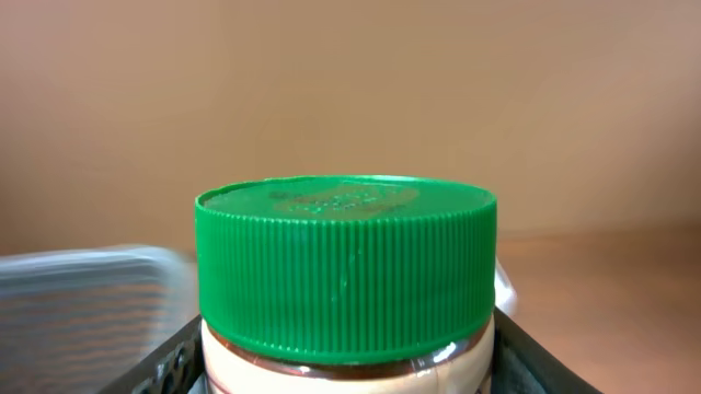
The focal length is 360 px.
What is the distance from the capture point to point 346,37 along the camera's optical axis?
49.1cm

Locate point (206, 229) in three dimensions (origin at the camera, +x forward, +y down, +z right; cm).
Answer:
(6.6, 0.6, -2.7)

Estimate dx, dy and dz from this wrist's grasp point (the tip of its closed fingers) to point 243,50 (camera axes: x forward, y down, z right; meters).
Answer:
(0.393, -0.237, -0.149)

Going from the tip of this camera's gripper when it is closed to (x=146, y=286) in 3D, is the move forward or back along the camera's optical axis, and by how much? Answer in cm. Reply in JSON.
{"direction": "forward", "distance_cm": 30.9}

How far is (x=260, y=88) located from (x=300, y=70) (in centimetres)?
6.6

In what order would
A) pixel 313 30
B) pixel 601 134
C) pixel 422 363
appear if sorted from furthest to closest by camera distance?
pixel 601 134 → pixel 313 30 → pixel 422 363

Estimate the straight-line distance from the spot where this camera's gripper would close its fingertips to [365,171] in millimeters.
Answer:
540

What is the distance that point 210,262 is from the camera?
2.61 inches

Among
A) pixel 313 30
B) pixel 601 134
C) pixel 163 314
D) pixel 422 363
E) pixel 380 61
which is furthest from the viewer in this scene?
pixel 601 134

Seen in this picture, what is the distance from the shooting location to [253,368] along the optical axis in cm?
6.3

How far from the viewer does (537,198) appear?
0.71 m

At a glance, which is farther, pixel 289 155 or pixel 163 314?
pixel 289 155

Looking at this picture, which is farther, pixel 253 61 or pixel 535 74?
pixel 535 74

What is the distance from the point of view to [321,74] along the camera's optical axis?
51.9 centimetres

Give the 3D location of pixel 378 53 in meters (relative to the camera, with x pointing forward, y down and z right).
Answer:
(0.508, -0.208, 0.037)

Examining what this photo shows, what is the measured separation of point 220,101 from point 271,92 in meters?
0.08

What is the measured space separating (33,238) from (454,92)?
2.621 ft

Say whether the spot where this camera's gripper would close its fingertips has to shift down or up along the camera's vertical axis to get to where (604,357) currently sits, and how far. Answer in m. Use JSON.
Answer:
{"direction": "down", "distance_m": 0.230}

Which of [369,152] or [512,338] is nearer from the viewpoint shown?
[512,338]

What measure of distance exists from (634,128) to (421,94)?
408 millimetres

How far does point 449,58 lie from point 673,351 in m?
0.61

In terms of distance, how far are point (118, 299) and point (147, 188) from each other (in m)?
0.26

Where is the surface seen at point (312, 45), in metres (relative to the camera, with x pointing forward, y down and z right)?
(0.493, -0.212, -0.055)

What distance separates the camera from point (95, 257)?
15.25 inches

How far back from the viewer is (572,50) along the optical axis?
21.07 inches

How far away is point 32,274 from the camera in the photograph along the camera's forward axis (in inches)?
14.88

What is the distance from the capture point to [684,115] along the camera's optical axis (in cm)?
62.9
